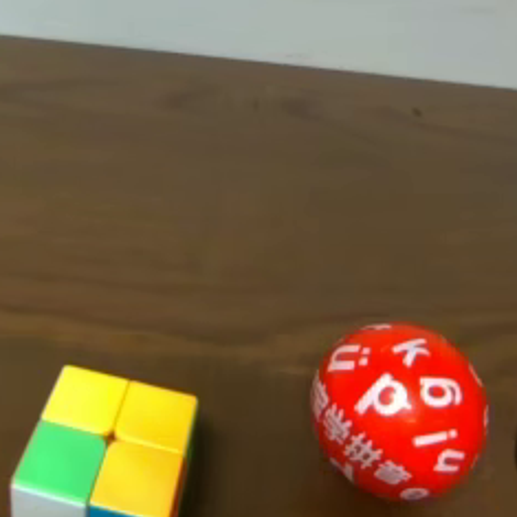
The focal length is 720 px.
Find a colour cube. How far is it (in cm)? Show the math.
Location: (102, 471)
Edge pixels: (21, 459), (180, 490)
Size in the image = √((180 - 21)² + (490 - 459)²) = 162 px
Actual size ≈ 4.9 cm
Distance = focal length × actual size / size in the image = 720 × 4.9 / 162 = 21.8 cm
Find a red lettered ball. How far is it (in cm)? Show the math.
Location: (401, 410)
Edge pixels: (313, 411), (487, 411)
Size in the image = 487 - 313 = 174 px
Actual size ≈ 5.9 cm
Distance = focal length × actual size / size in the image = 720 × 5.9 / 174 = 24.4 cm
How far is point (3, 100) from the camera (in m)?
0.516
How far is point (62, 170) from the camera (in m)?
0.445
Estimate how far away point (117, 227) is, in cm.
40.2
